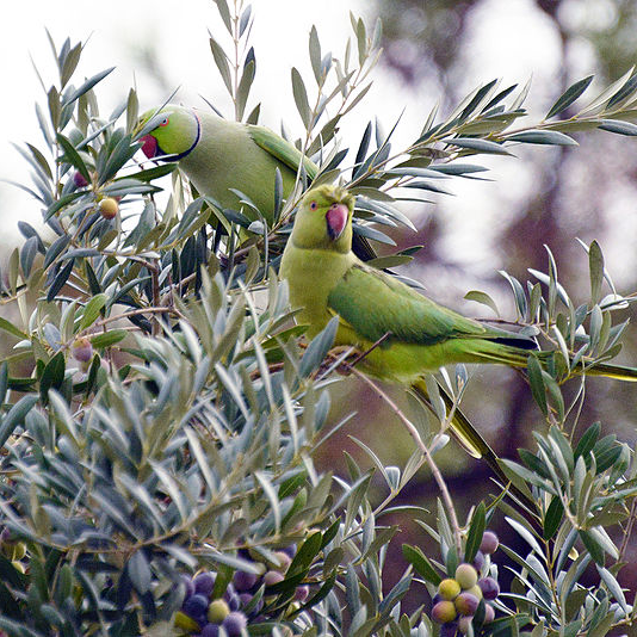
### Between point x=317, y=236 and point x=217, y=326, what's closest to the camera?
Point x=217, y=326.

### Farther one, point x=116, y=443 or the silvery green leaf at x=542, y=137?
The silvery green leaf at x=542, y=137.

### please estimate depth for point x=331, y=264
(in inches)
Approximately 38.7 inches.

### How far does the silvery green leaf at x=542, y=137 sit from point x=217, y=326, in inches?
Approximately 12.1 inches.

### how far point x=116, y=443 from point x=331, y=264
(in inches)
Approximately 14.8 inches.

